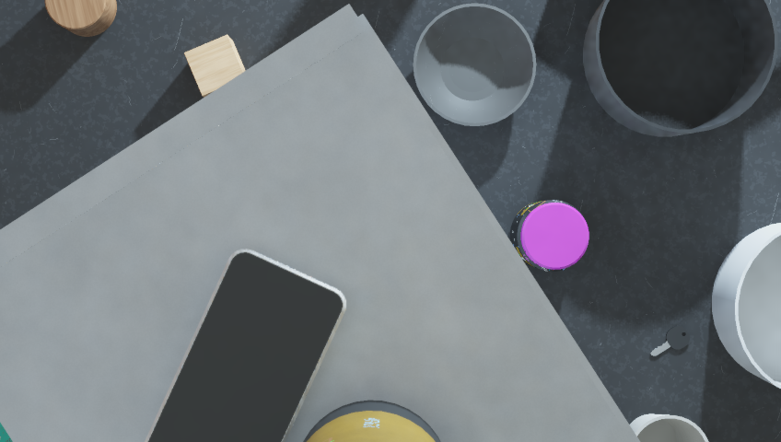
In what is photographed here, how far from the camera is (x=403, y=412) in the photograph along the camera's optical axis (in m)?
0.693

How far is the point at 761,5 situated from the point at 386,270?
0.636m

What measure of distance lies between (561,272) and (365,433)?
697 millimetres

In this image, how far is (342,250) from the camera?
71.2 centimetres

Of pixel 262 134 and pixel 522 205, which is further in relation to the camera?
pixel 522 205

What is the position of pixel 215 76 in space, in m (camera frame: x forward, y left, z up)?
(1.226, 0.170, 0.140)

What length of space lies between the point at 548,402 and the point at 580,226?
48.0cm

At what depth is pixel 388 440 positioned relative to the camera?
1.927 feet

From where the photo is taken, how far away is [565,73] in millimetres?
1271

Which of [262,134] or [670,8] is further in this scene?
[670,8]

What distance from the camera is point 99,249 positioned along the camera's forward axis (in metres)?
0.712

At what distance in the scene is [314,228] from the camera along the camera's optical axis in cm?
71.2

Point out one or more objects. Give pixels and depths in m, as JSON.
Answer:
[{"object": "jar", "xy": [550, 235], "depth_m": 1.174}, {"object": "bowl", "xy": [474, 64], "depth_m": 1.267}]

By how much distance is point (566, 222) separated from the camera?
3.851 feet

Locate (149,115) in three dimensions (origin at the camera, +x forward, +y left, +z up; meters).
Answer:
(1.271, 0.243, 0.106)

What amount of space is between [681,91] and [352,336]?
667 millimetres

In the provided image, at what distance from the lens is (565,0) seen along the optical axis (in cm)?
127.1
